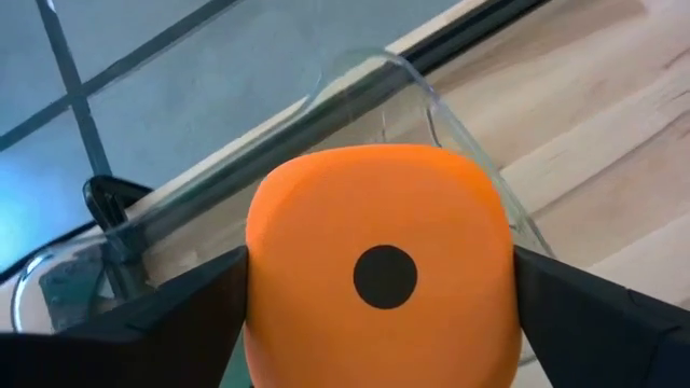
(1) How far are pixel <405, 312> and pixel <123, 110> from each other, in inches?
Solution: Best guess: 63.2 in.
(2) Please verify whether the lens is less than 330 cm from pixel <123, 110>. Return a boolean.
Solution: True
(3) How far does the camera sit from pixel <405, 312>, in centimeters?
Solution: Maybe 8.9 cm.
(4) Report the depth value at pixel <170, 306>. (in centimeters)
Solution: Depth: 6.6 cm.
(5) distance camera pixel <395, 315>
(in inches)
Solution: Its depth is about 3.5 in.
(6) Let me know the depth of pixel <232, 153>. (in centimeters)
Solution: It's 29.3 cm away.
